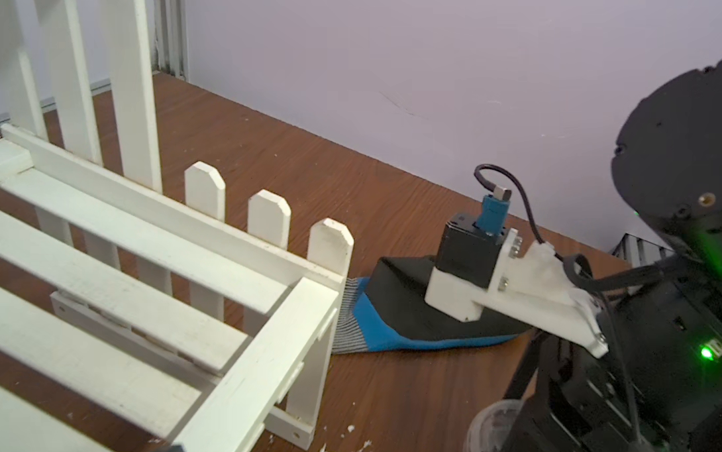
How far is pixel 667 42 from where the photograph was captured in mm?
450

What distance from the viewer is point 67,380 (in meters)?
0.177

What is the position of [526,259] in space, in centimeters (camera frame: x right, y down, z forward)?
(9.0, 1.7, 23.4)

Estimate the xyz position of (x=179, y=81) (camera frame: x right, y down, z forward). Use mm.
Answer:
(-266, -200, 672)

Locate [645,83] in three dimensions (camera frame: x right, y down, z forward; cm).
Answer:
(32.4, -15.1, 47.7)

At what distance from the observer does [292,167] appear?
55.5 cm

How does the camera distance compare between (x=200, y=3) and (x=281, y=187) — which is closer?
(x=281, y=187)

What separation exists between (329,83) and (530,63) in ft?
0.888

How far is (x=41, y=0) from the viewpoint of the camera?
0.205 meters

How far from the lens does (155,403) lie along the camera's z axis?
176 millimetres

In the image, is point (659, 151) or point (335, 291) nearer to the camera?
point (659, 151)

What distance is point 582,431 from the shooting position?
0.194m

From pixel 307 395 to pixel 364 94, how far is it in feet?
1.393

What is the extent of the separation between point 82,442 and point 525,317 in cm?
18.8

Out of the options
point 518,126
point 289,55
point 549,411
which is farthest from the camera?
point 289,55

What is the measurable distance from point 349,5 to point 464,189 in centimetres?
27.7

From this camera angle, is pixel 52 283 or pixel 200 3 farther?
pixel 200 3

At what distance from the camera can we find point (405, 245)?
1.583 feet

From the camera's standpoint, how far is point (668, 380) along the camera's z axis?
192 millimetres

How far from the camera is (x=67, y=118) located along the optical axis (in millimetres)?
238

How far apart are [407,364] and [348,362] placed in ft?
0.163

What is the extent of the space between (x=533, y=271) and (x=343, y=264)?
0.099 metres

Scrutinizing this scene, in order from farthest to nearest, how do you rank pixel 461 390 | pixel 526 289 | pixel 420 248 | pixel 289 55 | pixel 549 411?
pixel 289 55
pixel 420 248
pixel 461 390
pixel 526 289
pixel 549 411
